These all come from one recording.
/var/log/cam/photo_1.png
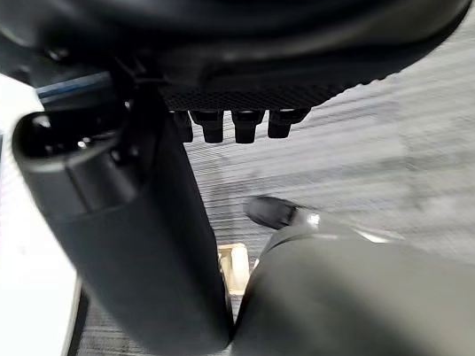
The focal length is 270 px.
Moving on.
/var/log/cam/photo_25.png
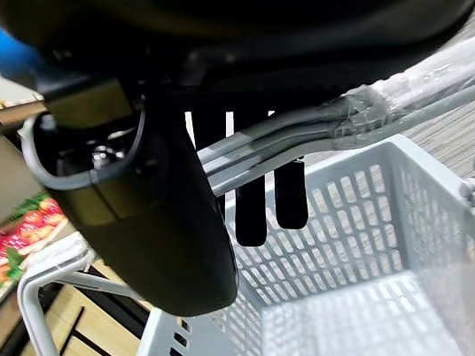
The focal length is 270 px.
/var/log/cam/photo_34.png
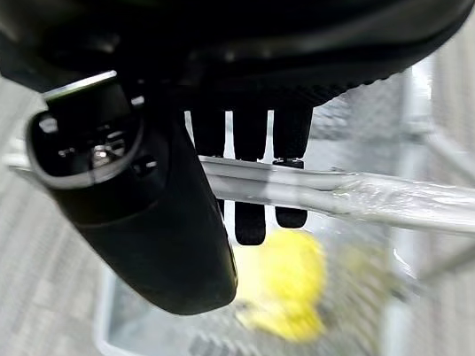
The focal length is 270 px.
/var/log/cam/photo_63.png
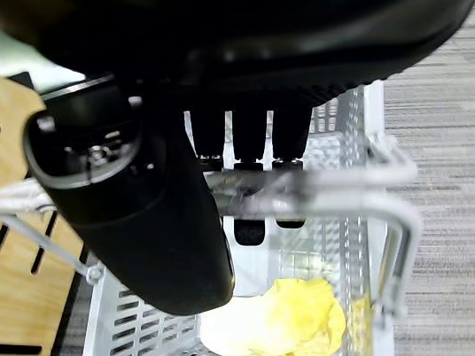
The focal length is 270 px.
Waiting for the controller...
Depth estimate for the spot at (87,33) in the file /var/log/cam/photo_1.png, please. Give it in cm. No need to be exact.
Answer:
roughly 5cm
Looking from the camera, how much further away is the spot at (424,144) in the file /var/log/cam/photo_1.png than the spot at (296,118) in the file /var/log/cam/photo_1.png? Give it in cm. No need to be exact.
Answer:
roughly 50cm
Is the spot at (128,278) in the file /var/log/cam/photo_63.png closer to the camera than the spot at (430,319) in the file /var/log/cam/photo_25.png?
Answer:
yes
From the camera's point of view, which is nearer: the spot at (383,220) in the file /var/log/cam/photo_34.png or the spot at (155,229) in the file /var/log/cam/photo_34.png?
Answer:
the spot at (155,229) in the file /var/log/cam/photo_34.png
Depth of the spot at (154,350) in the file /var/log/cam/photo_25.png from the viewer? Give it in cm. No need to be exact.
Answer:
roughly 23cm
